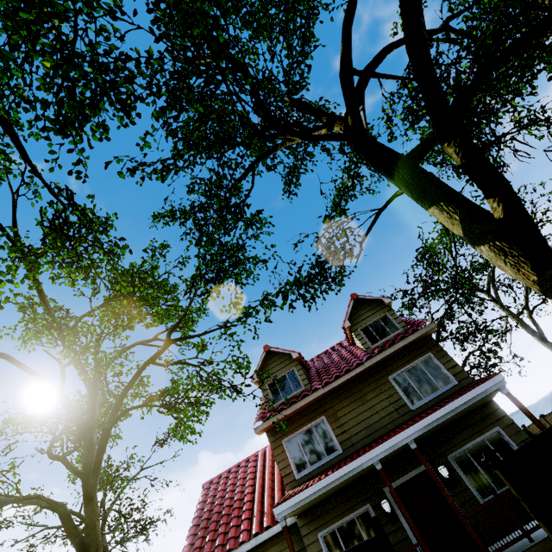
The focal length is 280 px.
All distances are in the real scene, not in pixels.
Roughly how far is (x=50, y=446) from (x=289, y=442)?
890 cm

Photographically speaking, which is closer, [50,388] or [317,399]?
[317,399]

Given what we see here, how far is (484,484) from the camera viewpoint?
855cm

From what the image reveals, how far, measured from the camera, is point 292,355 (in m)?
12.9

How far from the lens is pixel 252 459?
14.4m

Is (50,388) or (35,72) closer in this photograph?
(35,72)

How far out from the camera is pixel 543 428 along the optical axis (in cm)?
747

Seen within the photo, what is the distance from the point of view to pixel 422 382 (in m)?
10.7

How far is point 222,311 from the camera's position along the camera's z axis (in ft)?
36.1

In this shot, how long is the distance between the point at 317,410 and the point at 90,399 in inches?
404

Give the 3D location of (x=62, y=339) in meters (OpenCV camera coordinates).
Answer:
(-8.86, 2.63, 11.45)

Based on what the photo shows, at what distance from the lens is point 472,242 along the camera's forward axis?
4.25m

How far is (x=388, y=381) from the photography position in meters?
11.1

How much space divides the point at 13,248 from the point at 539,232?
12421mm

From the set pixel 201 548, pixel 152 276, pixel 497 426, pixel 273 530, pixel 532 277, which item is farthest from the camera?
pixel 152 276

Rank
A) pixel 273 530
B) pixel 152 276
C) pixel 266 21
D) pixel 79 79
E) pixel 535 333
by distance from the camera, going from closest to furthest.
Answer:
1. pixel 79 79
2. pixel 273 530
3. pixel 266 21
4. pixel 152 276
5. pixel 535 333

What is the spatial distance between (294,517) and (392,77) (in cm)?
1475

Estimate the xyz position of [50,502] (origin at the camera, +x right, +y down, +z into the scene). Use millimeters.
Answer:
(-8293, 8325, 10148)

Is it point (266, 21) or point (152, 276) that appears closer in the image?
point (266, 21)

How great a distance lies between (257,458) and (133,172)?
14418 millimetres

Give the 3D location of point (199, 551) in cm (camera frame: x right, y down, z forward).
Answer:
(-296, 1069, 1071)

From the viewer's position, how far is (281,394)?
12.3 metres

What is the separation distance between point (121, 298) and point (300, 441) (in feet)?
30.2
